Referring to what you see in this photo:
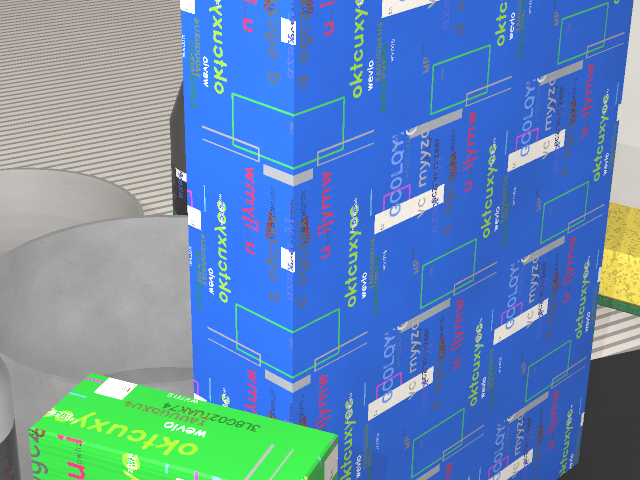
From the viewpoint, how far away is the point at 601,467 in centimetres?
66.9

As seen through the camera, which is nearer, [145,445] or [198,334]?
[145,445]

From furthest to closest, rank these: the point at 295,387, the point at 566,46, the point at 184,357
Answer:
1. the point at 184,357
2. the point at 566,46
3. the point at 295,387

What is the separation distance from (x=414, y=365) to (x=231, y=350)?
79 millimetres

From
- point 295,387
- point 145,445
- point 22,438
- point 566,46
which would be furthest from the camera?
point 22,438

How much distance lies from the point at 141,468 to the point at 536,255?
22.9cm

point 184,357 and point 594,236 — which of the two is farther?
point 184,357

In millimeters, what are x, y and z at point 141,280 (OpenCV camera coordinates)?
(-96, 22, 718)

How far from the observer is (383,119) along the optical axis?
465mm

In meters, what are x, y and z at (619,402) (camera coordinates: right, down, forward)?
(0.162, 0.088, 0.722)

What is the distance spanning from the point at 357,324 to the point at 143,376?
10.56 inches

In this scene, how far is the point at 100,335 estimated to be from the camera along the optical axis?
72.2cm

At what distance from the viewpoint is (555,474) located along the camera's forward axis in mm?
655

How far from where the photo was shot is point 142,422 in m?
0.426

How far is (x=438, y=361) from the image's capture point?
1.778 ft

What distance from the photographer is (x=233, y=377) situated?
498mm

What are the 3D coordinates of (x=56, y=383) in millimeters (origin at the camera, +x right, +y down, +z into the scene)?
(-111, 60, 560)

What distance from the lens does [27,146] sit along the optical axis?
103.8 cm

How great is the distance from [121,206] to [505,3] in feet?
1.365

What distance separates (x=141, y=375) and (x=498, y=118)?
0.299 metres

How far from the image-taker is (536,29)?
0.517 metres

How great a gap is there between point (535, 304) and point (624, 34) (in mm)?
122

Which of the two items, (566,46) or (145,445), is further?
(566,46)
